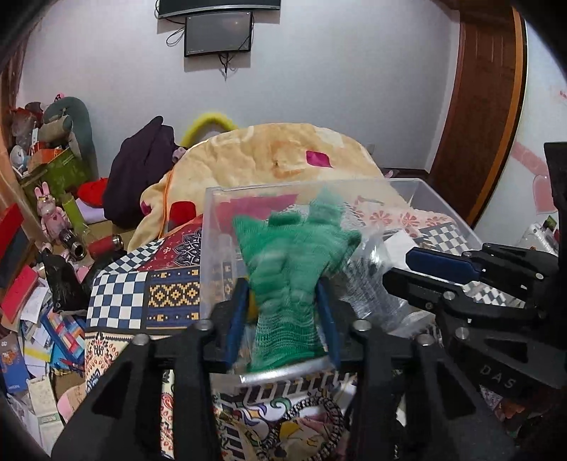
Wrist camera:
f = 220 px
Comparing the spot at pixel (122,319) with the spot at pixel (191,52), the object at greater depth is the spot at pixel (191,52).
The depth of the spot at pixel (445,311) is 76 millimetres.
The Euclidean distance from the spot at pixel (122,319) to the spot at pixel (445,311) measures 257 millimetres.
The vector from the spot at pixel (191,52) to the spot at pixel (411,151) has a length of 2062 millimetres.
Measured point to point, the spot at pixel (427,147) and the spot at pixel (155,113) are 2475 millimetres apart.
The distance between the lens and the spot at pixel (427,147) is 1825 millimetres.
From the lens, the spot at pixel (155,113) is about 1093 millimetres away.
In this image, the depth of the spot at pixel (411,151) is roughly 1817 millimetres.
